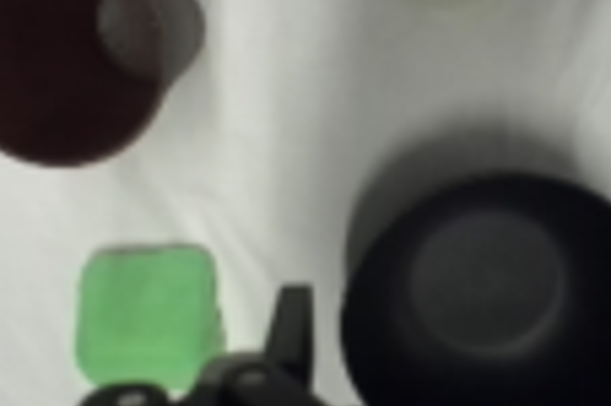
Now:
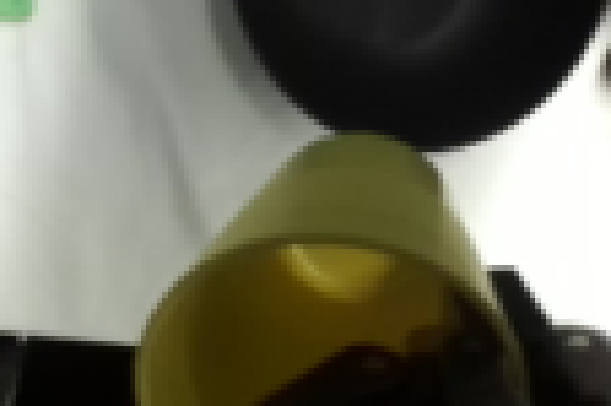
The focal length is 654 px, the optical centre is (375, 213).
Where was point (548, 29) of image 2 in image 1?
out of view
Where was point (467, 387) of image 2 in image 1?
on the gripper
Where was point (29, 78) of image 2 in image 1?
out of view
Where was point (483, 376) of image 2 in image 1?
on the gripper
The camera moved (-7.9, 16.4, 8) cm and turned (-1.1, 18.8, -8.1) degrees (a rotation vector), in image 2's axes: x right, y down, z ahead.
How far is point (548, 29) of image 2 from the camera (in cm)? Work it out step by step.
Match in image 1: out of view, so can't triangulate
Depth by eye ≈ 31.4 cm
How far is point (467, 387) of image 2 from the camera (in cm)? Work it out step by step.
Match in image 1: it moves with the camera, so can't triangulate
Depth by eye ≈ 9.8 cm
